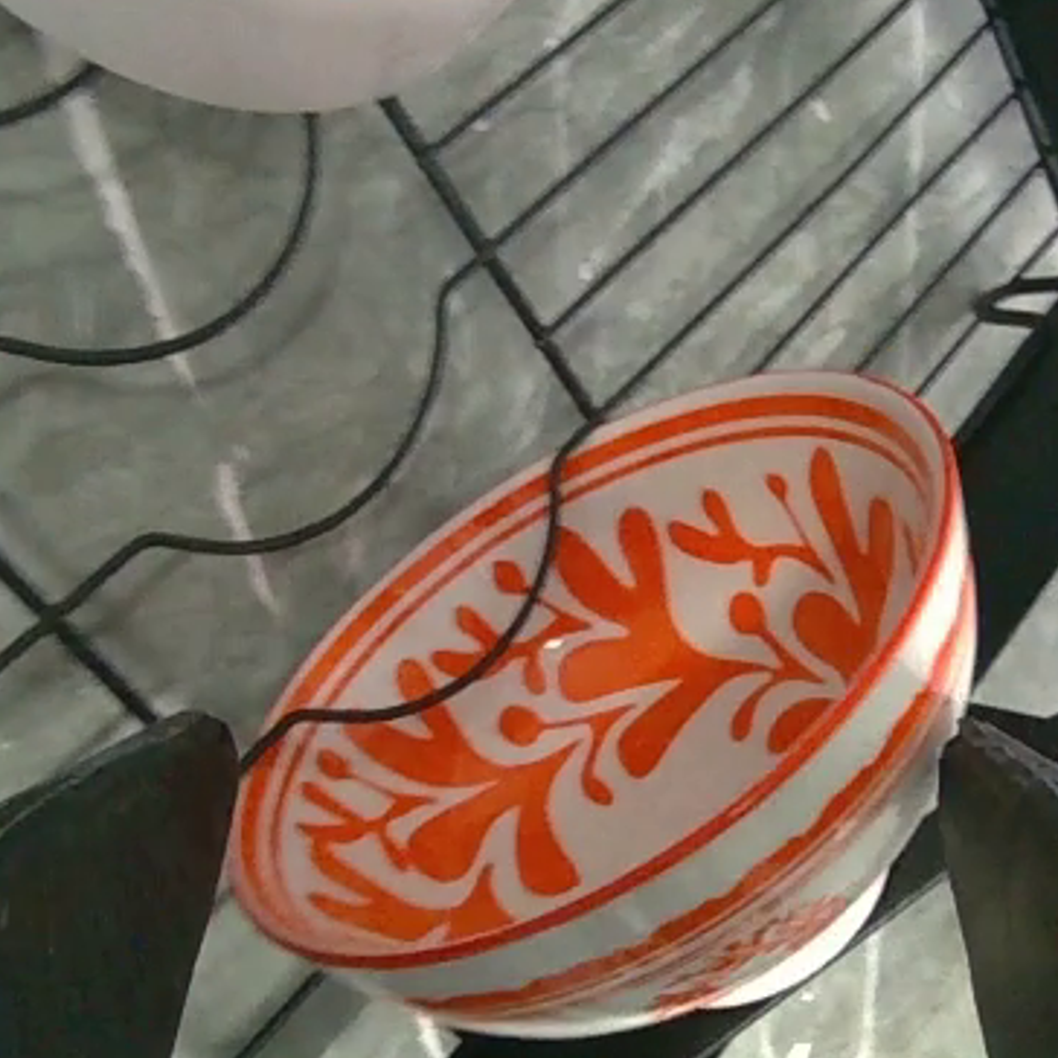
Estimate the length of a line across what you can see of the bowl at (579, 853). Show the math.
Actual span ≈ 9.0 cm
Edge pixels: (401, 998), (953, 461)
Span in pixels = √((953 - 401)² + (998 - 461)²) = 770 px
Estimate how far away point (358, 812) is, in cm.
17.9
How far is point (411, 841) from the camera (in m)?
0.174
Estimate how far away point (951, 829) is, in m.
0.142
